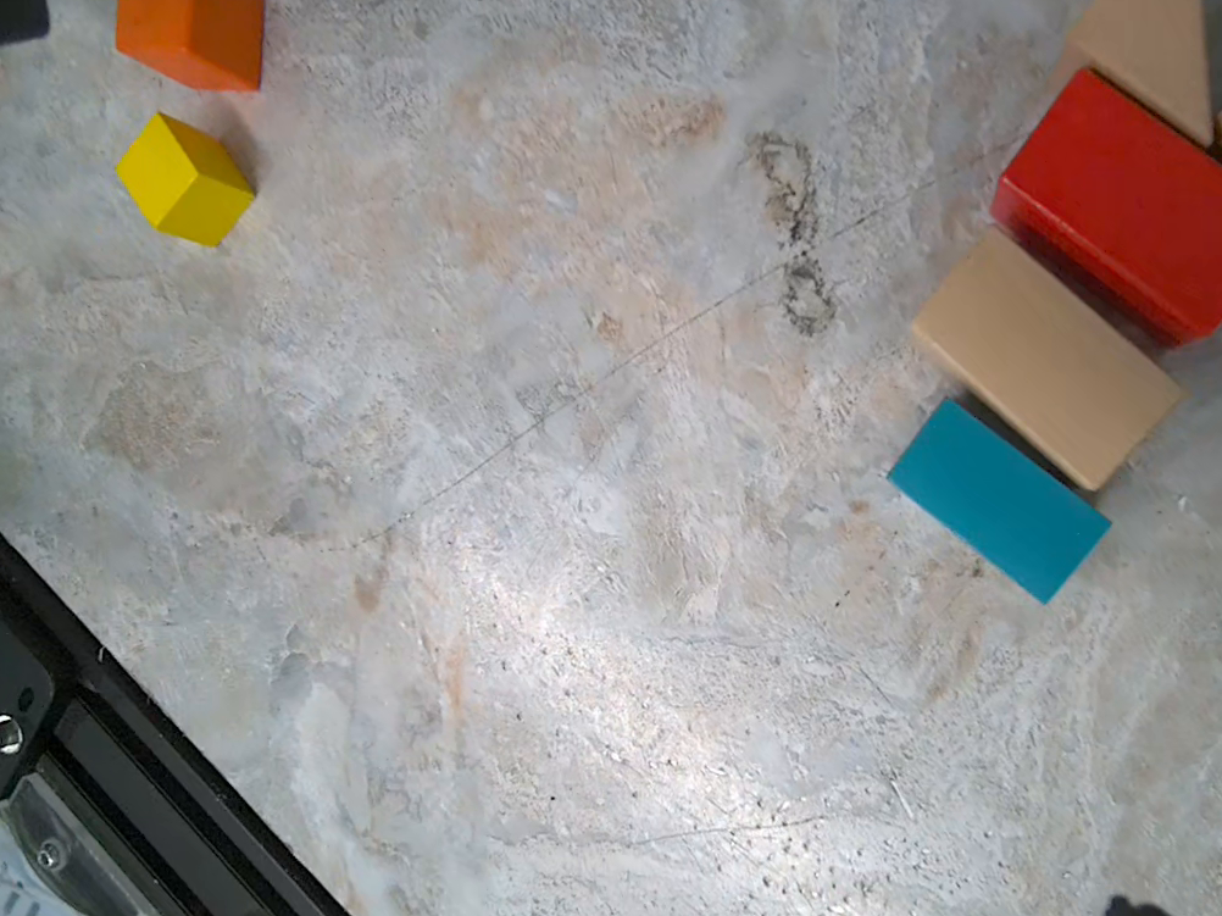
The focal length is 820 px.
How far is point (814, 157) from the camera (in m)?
0.238
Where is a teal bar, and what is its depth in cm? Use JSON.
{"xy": [995, 495], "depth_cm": 20.9}
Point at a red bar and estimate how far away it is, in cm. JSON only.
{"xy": [1143, 200], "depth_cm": 19.4}
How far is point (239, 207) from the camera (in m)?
0.283
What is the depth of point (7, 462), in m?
0.319
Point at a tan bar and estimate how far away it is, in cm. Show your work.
Location: (1042, 359)
Edges: (946, 277), (1139, 444)
Apparent span = √((1139 − 946)² + (444 − 277)²) = 255 px
Real span ≈ 5.9 cm
Depth = focal length × real span ÷ apparent span = 820 × 5.9 ÷ 255 = 19.0 cm
